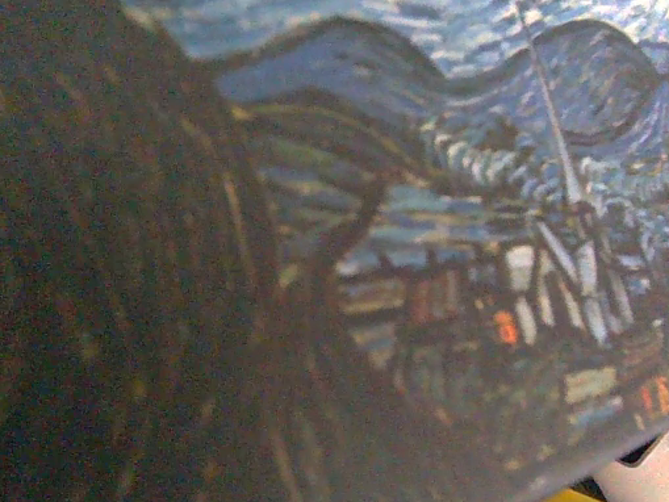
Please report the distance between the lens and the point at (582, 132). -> Around 6.9 cm.
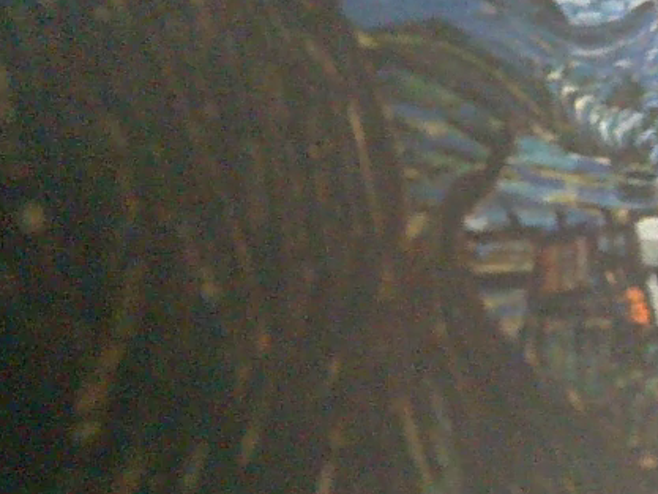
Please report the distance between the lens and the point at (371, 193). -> Around 5.1 cm.
